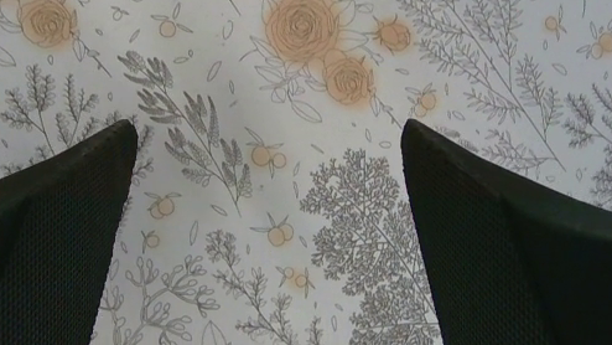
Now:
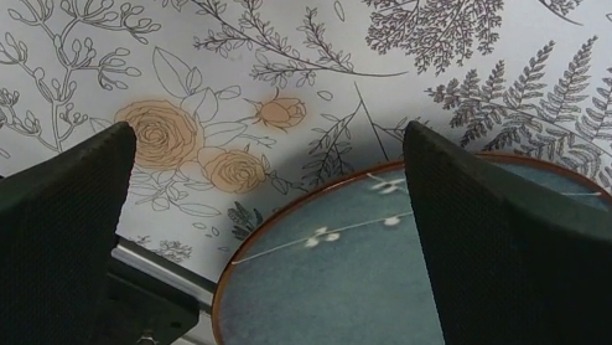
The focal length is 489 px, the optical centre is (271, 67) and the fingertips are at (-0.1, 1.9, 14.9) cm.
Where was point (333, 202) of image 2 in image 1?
out of view
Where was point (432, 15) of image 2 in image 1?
[390, 340]
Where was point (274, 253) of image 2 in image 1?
out of view
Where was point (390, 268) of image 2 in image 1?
out of view
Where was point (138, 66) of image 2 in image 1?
[192, 333]
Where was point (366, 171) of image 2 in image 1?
out of view
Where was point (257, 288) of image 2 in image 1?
out of view
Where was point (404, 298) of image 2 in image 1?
out of view
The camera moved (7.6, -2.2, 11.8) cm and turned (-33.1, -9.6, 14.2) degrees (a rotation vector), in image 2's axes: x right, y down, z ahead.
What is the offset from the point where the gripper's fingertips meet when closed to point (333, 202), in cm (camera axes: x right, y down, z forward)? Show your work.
In image 1: out of view, so can't triangulate
Depth: about 21.5 cm
Right of the camera = (x - centre x) * depth / focal length = (333 - 271) * 21.5 / 489 = 2.7 cm
Down from the camera = (y - centre y) * depth / focal length = (202 - 67) * 21.5 / 489 = 5.9 cm
Offset = (right, down, depth) - fingertips = (2.7, 5.9, 21.5) - (-0.1, 1.9, 14.9) = (2.8, 4.0, 6.6) cm
Would the fingertips close on that exact spot? no
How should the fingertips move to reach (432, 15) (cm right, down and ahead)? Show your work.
In image 1: (390, 340)
Lens distortion: small
Corrected for the turn = (390, 340) rotated by (33.1, 9.6, -14.2) degrees = (490, -3)
Disparity in x = 490 - 432 = 58 px
Pixels from centre = 490 - 271 = 219 px
Depth = (focal length * move right - pixels from centre * move ahead) / disparity = (489 * 7.6 - 219 * 11.8) / 58 = (3716.4 - 2584.2) / 58 = 1132.2 / 58 = 19.5 cm
Right of the camera = (x - centre x) * depth / focal length = (432 - 271) * 19.5 / 489 = 6.4 cm
Down from the camera = (y - centre y) * depth / focal length = (15 - 67) * 19.5 / 489 = -2.1 cm
Offset = (right, down, depth) - fingertips = (6.4, -2.1, 19.5) - (-0.1, 1.9, 14.9) = (6.5, -4.0, 4.6) cm
Would the fingertips close on that exact spot? no
